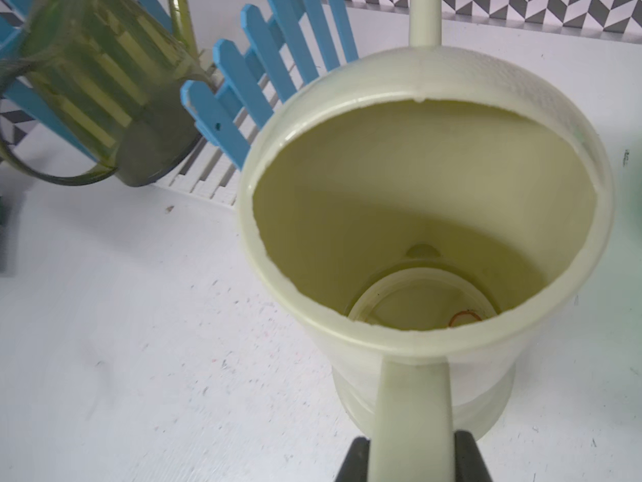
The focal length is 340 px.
Seen from the camera, the point at (x=310, y=409) lies at a depth of 0.300 metres.
Of the two, the point at (x=323, y=340) and the point at (x=612, y=341), the one nearest the camera is the point at (x=323, y=340).
A straight line from the point at (x=323, y=340) to the point at (x=638, y=351) would be 0.296 metres long.
In this photo, of the point at (x=255, y=198) and the point at (x=638, y=351), the more distant one is the point at (x=638, y=351).
The point at (x=619, y=104) is at a depth of 0.327 metres.
A straight line from the point at (x=612, y=341) to the point at (x=619, y=104) would be 0.245 metres long.
The distance between the lens and the point at (x=295, y=355) is 0.323 metres.
